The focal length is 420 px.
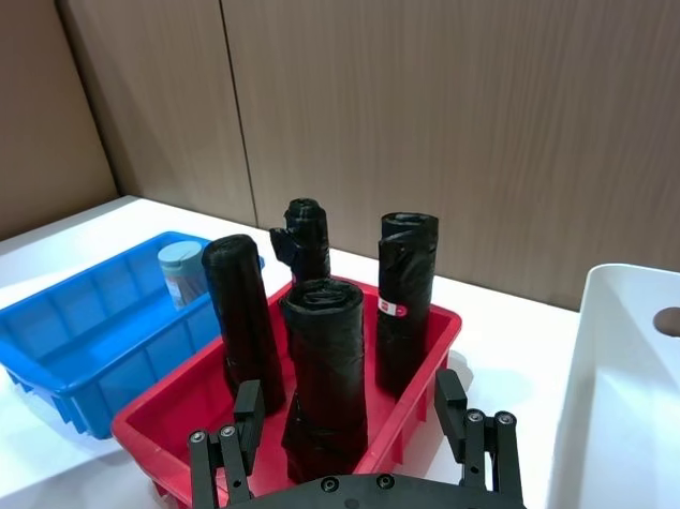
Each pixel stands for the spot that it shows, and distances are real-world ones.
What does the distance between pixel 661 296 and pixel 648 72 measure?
0.624ft

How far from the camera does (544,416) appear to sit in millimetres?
363

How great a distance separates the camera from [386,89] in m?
0.493

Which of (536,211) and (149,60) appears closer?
(536,211)

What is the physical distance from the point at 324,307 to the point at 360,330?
30 mm

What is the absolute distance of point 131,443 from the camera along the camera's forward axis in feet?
0.896

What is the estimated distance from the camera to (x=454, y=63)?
441 mm

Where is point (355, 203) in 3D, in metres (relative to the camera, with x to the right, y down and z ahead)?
(0.022, -0.072, 0.591)

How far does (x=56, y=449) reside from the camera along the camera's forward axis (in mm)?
357

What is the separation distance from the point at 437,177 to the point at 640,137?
0.663 ft

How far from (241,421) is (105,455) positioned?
28.4cm

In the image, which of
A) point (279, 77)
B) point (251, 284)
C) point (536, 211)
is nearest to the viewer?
point (251, 284)

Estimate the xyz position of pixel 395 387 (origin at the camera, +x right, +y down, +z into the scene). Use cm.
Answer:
(5.0, 12.0, 38.0)

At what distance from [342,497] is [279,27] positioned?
0.560 m

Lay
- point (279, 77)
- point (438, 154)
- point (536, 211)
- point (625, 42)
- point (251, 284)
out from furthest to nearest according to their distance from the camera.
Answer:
point (279, 77)
point (438, 154)
point (536, 211)
point (625, 42)
point (251, 284)

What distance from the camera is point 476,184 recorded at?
48.5 cm

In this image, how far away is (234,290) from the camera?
1.017 feet

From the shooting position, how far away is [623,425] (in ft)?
1.144

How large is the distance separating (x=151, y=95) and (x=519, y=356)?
2.288ft

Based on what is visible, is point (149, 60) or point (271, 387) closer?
point (271, 387)

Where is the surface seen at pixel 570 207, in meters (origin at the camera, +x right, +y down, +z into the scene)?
(0.241, -0.049, 0.440)

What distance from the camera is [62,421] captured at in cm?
38.0

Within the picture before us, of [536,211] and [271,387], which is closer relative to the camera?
[271,387]
